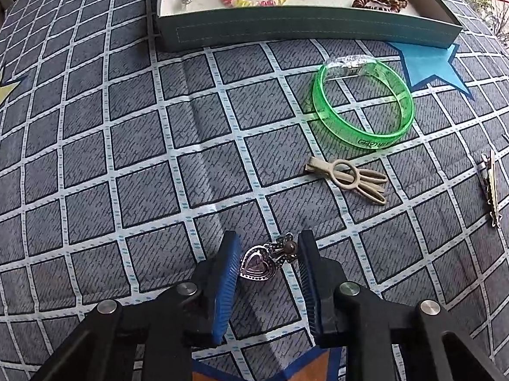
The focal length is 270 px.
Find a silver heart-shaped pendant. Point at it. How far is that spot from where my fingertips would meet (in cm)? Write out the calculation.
Where the fingertips would meet: at (268, 239), depth ≈ 13.1 cm
Silver heart-shaped pendant: at (260, 262), depth ≈ 13.7 cm
Forward = object depth − fingertip depth = 13.7 − 13.1 = 0.6 cm
Right of the fingertips ≈ -0.5 cm
Down from the fingertips ≈ 1.5 cm
Distance = √(forward² + right² + down²) = √(0.6² + (-0.5)² + 1.5²) = 1.7 cm
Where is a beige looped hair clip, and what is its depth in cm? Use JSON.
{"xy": [348, 174], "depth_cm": 15.8}
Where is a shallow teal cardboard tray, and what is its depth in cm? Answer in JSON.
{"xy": [300, 23], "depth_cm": 18.4}
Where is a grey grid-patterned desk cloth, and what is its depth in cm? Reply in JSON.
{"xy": [92, 142], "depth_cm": 15.5}
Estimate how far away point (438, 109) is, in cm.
18.9
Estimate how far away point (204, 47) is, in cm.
19.1
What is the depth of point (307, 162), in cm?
15.4
